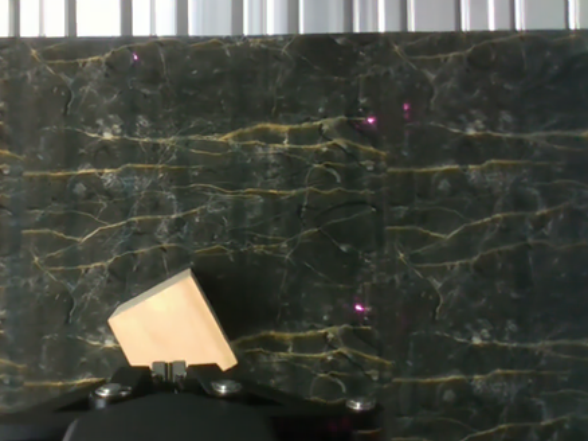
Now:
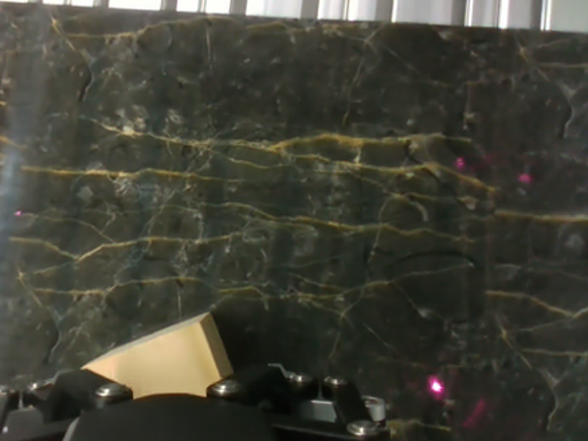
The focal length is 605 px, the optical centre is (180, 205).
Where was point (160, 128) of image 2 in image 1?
[133, 131]
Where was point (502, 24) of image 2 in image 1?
[381, 29]
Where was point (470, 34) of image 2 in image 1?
[358, 38]
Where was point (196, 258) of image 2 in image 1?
[174, 229]
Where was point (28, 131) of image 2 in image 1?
[25, 143]
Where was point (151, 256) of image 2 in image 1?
[138, 231]
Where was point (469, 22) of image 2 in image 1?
[357, 29]
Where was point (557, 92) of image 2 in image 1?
[423, 77]
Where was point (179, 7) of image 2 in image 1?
[134, 33]
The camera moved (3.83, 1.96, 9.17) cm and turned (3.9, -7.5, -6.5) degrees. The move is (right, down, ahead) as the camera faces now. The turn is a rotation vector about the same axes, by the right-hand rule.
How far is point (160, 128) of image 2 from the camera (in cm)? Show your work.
In image 1: (133, 131)
Lens distortion: small
Corrected for the turn = (133, 131) rotated by (-3.9, 7.5, 6.5) degrees = (219, 172)
Shift in x = 219 − 160 = 59 px
Pixels from centre = 219 − 180 = 39 px
Depth = (focal length × move right − pixels from centre × move ahead) ÷ shift = (605 × 3.83 − 39 × 9.17) ÷ 59 = (2317.15 − 357.63) ÷ 59 = 1959.52 ÷ 59 = 33.2 cm
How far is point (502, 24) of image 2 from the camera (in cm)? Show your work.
In image 1: (381, 29)
Lens distortion: small
Corrected for the turn = (381, 29) rotated by (-3.9, 7.5, 6.5) degrees = (487, 94)
Shift in y = 94 − 24 = 70 px
Pixels from centre = 94 − 205 = -111 px
Depth = (focal length × move down − pixels from centre × move ahead) ÷ shift = (605 × 1.96 − (-111) × 9.17) ÷ 70 = (1185.8 − (-1017.87)) ÷ 70 = 2203.67 ÷ 70 = 31.5 cm
